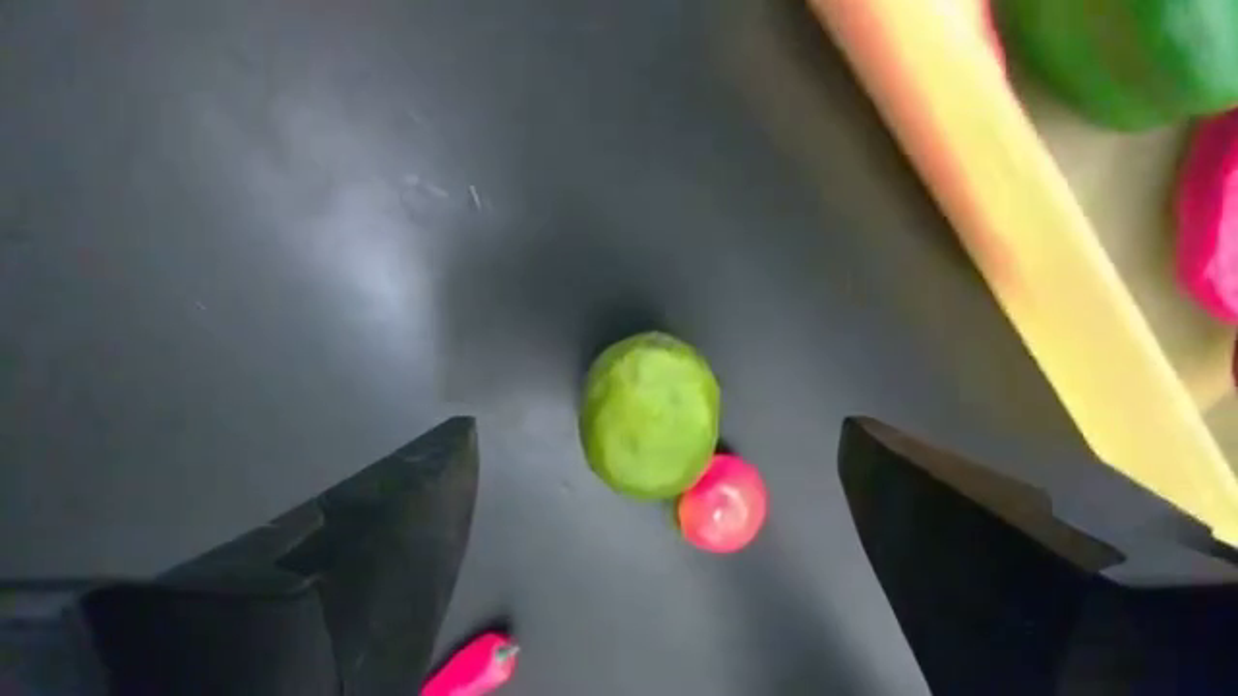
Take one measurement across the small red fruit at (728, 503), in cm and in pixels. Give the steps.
True size ≈ 3.4 cm
Edges: (694, 546), (757, 468)
Size in pixels = √((757 - 694)² + (546 - 468)²) = 100 px
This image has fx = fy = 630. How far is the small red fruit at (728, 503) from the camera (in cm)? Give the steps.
Depth = focal length × true size / size in pixels = 630 × 3.4 / 100 = 21.4 cm
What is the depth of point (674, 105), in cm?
21.0
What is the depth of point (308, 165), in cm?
20.6
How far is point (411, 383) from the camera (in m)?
0.22
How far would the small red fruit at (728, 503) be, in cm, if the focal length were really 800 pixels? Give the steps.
Depth = focal length × true size / size in pixels = 800 × 3.4 / 100 = 27.2 cm
